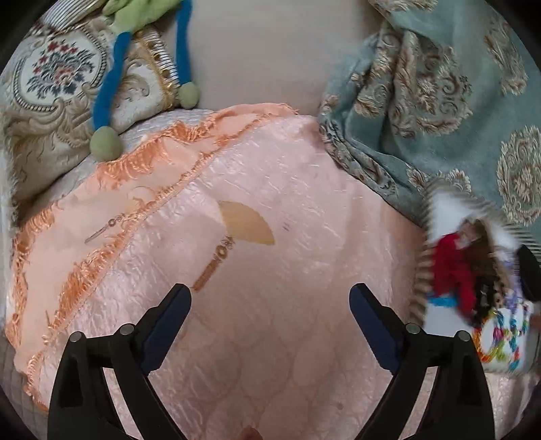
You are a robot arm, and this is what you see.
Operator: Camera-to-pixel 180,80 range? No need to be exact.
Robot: around 42 cm
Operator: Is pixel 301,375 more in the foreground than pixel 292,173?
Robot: yes
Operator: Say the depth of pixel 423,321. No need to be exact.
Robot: around 13 cm
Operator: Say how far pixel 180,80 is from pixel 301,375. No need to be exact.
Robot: around 64 cm
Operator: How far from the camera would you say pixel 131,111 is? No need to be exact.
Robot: around 33 cm
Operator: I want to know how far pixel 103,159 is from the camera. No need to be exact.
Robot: around 24 cm
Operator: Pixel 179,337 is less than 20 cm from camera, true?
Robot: yes
